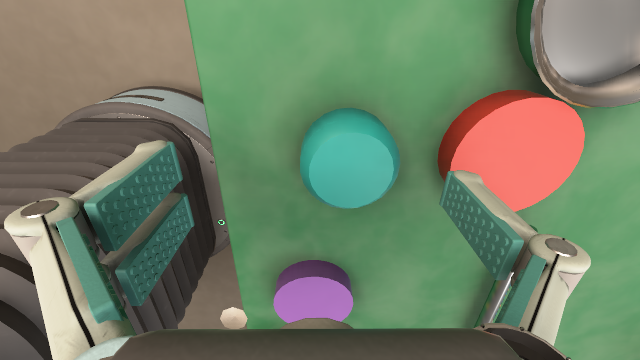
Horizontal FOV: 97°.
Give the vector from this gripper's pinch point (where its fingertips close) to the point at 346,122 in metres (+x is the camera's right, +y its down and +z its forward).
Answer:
(0.015, -0.031, 0.006)

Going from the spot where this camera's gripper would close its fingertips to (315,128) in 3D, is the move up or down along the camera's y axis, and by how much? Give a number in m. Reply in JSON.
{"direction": "up", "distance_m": 0.030}

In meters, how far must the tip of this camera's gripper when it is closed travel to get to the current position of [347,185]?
0.03

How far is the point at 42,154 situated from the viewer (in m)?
0.48

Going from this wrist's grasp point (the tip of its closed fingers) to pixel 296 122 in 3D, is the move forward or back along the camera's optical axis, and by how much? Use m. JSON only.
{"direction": "forward", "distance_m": 0.027}

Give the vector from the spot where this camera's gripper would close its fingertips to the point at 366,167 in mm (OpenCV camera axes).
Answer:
(26, -9, 13)

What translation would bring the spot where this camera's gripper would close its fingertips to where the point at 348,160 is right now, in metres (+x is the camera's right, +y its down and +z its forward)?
(0.017, -0.013, 0.011)

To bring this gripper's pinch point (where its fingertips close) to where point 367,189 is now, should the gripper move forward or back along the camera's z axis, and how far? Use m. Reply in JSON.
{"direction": "forward", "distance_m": 0.019}

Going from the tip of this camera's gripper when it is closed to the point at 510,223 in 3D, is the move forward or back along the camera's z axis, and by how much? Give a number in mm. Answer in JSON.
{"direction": "back", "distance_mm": 37}

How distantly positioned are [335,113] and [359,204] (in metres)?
0.05

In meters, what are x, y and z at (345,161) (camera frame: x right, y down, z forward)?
(0.013, -0.009, 0.144)

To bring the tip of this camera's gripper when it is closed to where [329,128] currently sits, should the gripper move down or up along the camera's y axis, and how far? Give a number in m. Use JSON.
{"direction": "up", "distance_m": 0.028}

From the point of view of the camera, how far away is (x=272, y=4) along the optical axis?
132 mm

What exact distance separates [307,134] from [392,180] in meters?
0.05

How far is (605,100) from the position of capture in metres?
0.14

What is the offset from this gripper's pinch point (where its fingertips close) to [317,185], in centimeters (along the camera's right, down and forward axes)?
(0.1, 0.0, 1.8)

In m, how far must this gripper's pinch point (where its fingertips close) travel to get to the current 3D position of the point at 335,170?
0.02

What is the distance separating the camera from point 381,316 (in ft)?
0.81

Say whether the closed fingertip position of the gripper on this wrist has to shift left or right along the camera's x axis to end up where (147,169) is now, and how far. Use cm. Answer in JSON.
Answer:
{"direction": "left", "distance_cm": 6.0}

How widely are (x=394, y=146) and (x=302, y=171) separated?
49 mm
